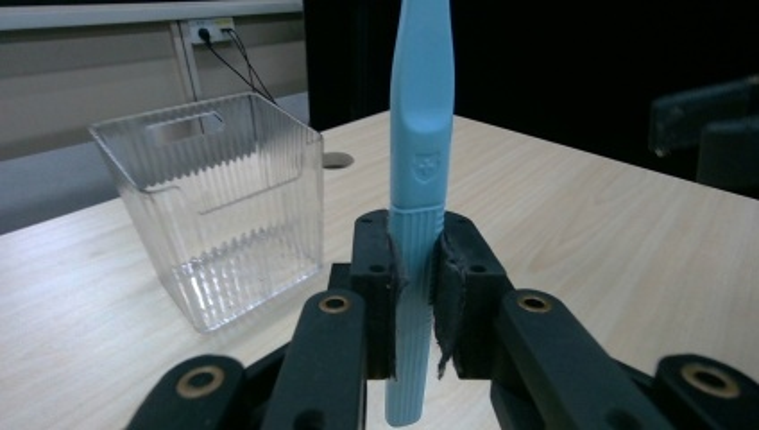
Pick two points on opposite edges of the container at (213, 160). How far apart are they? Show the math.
True size ≈ 14.1 cm
Edges: (191, 104), (279, 290)
Size in pixels = √((279 - 191)² + (290 - 104)²) = 206 px
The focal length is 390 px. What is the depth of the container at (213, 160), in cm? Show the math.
Distance = focal length · true size / size in pixels = 390 · 14.1 / 206 = 26.7 cm
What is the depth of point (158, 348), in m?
0.232
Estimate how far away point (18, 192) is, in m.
1.716
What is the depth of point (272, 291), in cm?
26.7
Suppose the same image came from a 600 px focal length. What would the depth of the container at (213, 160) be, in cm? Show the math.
Distance = focal length · true size / size in pixels = 600 · 14.1 / 206 = 41.1 cm
